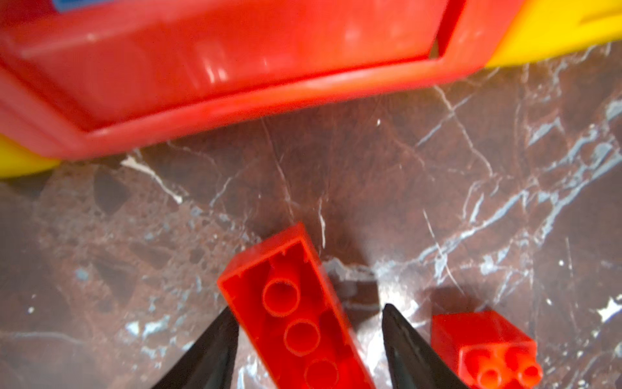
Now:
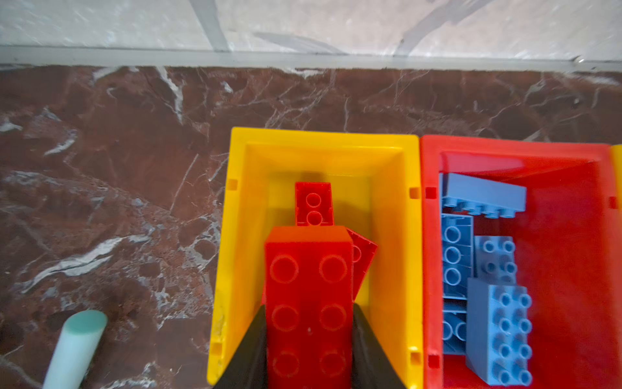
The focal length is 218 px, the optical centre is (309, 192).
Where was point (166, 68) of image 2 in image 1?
out of view
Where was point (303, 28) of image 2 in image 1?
out of view
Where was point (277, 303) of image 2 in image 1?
moved
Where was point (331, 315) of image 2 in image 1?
moved
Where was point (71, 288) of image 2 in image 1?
out of view
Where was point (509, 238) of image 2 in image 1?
out of view
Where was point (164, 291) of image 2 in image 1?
out of view
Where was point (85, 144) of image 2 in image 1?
out of view
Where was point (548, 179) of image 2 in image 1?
out of view
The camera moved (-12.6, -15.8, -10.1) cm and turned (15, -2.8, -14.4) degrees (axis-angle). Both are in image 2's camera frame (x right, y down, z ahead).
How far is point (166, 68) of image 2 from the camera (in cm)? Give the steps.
Match in image 1: out of view, so can't triangulate
Estimated depth ~ 22.8 cm
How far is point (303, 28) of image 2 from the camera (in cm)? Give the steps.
Match in image 1: out of view, so can't triangulate
Estimated depth ~ 21.9 cm
